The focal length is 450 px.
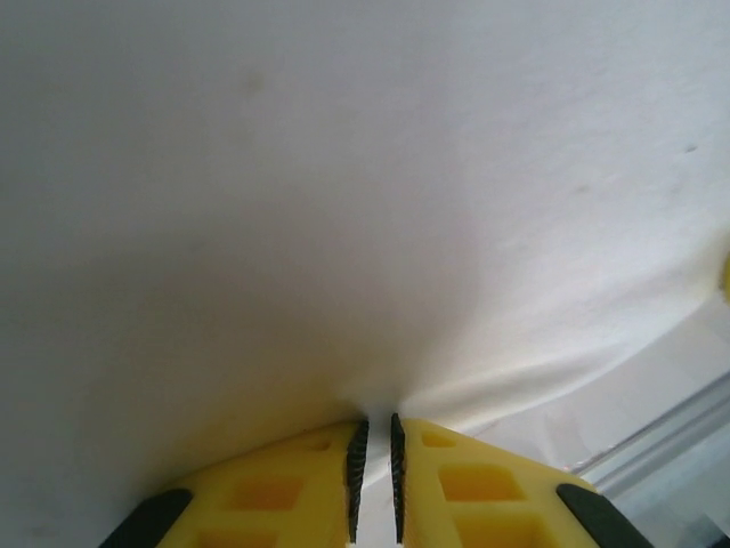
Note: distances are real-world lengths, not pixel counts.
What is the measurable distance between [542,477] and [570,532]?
1.2 centimetres

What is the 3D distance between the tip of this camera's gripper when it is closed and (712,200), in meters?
0.095

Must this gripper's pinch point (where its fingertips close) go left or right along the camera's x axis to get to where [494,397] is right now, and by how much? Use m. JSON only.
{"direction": "right", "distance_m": 0.031}

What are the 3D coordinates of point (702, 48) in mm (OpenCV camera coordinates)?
(56, -37, 74)

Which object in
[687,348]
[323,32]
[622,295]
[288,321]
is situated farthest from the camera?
[687,348]

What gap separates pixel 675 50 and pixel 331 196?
0.061 metres

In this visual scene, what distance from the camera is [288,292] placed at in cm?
6.6

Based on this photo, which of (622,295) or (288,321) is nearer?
(288,321)

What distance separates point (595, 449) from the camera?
17.2 centimetres

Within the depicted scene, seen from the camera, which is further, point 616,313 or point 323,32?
point 616,313

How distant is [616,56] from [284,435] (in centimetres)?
8.5

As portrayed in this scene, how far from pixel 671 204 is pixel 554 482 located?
68 millimetres

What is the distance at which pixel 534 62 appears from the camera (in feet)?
0.202

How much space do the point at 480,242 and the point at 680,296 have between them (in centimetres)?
8.6

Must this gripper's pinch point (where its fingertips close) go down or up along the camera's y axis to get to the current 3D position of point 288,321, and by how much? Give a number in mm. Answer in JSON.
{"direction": "up", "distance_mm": 27}

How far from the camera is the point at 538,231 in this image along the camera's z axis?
0.272ft

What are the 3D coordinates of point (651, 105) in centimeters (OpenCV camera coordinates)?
(4.9, -2.9, 7.6)

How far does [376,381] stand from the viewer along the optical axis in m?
0.089

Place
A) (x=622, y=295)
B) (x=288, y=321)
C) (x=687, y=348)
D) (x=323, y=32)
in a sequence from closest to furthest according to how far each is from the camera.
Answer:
(x=323, y=32) → (x=288, y=321) → (x=622, y=295) → (x=687, y=348)

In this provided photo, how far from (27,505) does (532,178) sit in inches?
3.76

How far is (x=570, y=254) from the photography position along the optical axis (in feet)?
0.301

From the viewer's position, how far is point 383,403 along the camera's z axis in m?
0.094

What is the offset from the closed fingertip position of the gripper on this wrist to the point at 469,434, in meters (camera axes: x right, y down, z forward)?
(0.027, 0.009, 0.028)

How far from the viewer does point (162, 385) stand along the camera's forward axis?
0.066 meters

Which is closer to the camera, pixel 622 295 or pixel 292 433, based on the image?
pixel 292 433

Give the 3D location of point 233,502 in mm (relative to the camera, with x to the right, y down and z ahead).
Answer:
(-19, 33, 64)

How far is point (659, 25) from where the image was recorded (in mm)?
67
